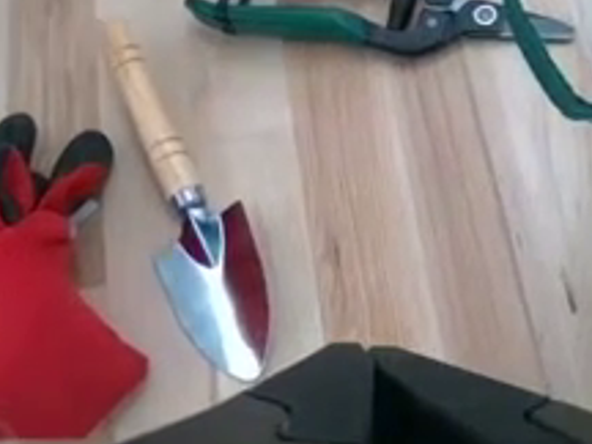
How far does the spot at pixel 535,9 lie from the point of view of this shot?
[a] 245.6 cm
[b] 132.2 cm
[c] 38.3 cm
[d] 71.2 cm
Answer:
c
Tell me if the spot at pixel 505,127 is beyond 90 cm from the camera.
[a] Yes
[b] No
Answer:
b
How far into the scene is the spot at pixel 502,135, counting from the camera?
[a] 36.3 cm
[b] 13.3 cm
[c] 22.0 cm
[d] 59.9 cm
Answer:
a
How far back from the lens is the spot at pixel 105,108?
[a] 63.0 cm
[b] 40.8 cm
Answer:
b
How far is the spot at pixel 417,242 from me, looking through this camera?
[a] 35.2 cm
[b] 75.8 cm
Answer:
a
